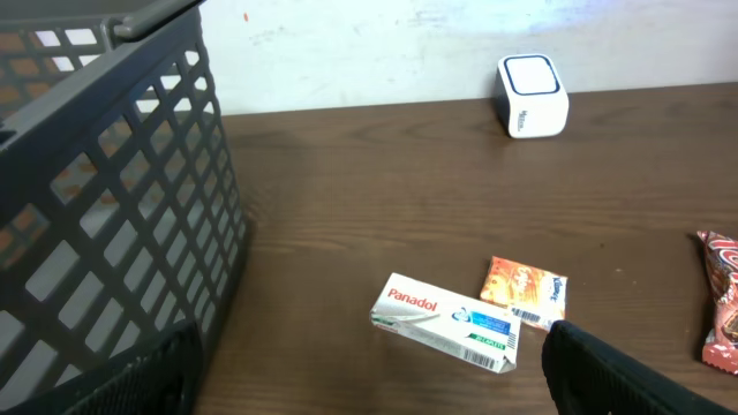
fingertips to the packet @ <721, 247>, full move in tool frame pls right 34.7 cm, down 12.5 cm and forward 24.3 cm
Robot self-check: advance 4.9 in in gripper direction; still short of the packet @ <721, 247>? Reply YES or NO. YES
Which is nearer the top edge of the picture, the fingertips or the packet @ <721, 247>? the packet @ <721, 247>
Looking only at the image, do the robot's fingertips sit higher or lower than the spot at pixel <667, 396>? higher
